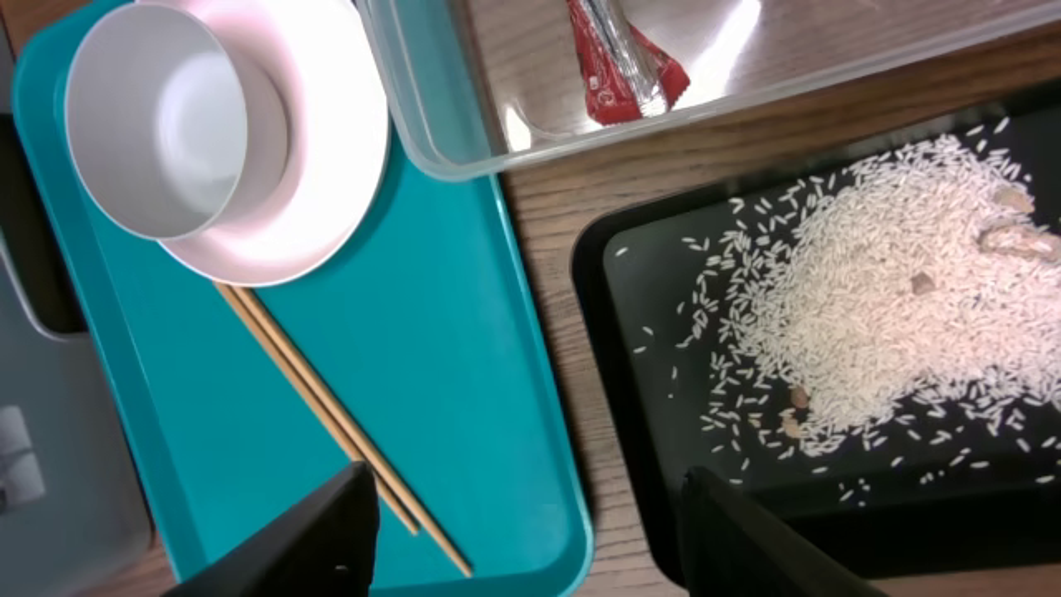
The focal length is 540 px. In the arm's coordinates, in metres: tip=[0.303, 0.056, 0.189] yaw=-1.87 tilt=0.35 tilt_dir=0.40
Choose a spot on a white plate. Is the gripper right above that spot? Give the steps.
White plate: pixel (304, 40)
Where the gripper would land: (612, 304)
Gap right in the picture ≈ -0.173 m
Gap up in the picture ≈ 0.140 m
Picture right, in the arm's axes = (cos(yaw), sin(yaw)) = (cos(-1.87), sin(-1.87)) = (-0.295, -0.956)
Picture up, in the arm's axes = (-sin(yaw), cos(yaw)) = (0.956, -0.295)
Move = gap right × picture right + gap up × picture up = -0.173 × (-0.295, -0.956) + 0.140 × (0.956, -0.295) = (0.185, 0.124) m
Target = tip + move = (0.303, 0.056) + (0.185, 0.124) = (0.488, 0.180) m
Length of the move = √(0.185² + 0.124²) = 0.223 m
Lined up (within 0.02 m)? 0.223 ≥ 0.02, so no
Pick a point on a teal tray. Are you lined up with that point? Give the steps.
Teal tray: pixel (410, 320)
Where the gripper would land: (612, 304)
Gap right in the picture ≈ -0.115 m
Gap up in the picture ≈ -0.016 m
Picture right, in the arm's axes = (cos(yaw), sin(yaw)) = (cos(-1.87), sin(-1.87)) = (-0.295, -0.956)
Picture up, in the arm's axes = (-sin(yaw), cos(yaw)) = (0.956, -0.295)
Move = gap right × picture right + gap up × picture up = -0.115 × (-0.295, -0.956) + (-0.016) × (0.956, -0.295) = (0.019, 0.115) m
Target = tip + move = (0.303, 0.056) + (0.019, 0.115) = (0.322, 0.171) m
Length of the move = √(0.019² + 0.115²) = 0.117 m
Lined up (within 0.02 m)? 0.117 ≥ 0.02, so no
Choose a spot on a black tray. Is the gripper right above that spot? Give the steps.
Black tray: pixel (973, 521)
Where the gripper would land: (612, 304)
Gap right in the picture ≈ 0.173 m
Gap up in the picture ≈ -0.094 m
Picture right, in the arm's axes = (cos(yaw), sin(yaw)) = (cos(-1.87), sin(-1.87)) = (-0.295, -0.956)
Picture up, in the arm's axes = (-sin(yaw), cos(yaw)) = (0.956, -0.295)
Move = gap right × picture right + gap up × picture up = 0.173 × (-0.295, -0.956) + (-0.094) × (0.956, -0.295) = (-0.141, -0.138) m
Target = tip + move = (0.303, 0.056) + (-0.141, -0.138) = (0.162, -0.082) m
Length of the move = √((-0.141)² + (-0.138)²) = 0.197 m
Lined up (within 0.02 m)? 0.197 ≥ 0.02, so no
